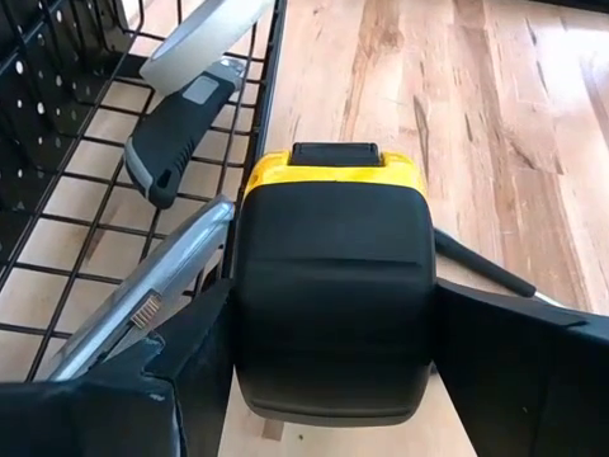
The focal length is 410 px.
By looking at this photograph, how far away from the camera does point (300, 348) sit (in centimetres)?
9.3

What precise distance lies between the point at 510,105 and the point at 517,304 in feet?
0.973

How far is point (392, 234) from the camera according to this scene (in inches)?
3.82

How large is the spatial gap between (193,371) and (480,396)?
0.054 meters

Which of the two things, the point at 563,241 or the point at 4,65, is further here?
the point at 563,241

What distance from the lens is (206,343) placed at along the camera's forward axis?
73 mm

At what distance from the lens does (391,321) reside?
92 millimetres

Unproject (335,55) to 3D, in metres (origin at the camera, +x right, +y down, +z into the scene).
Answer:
(0.025, -0.140, 0.334)

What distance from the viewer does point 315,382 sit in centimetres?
9.6

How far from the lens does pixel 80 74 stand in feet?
0.862

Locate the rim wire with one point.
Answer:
[259, 121]

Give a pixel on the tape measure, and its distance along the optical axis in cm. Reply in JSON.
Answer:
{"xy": [333, 292], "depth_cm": 9.1}

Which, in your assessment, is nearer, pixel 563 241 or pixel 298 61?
pixel 563 241

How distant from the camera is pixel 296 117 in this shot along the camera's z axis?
291mm

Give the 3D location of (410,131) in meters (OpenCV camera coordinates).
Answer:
(0.076, -0.069, 0.296)

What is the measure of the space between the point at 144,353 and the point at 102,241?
7.06 inches

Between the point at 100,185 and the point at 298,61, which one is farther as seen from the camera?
the point at 298,61

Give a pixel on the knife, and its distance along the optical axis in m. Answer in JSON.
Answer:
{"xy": [183, 127], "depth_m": 0.226}

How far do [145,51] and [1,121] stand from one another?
5.33 inches

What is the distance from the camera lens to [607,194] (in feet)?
0.930
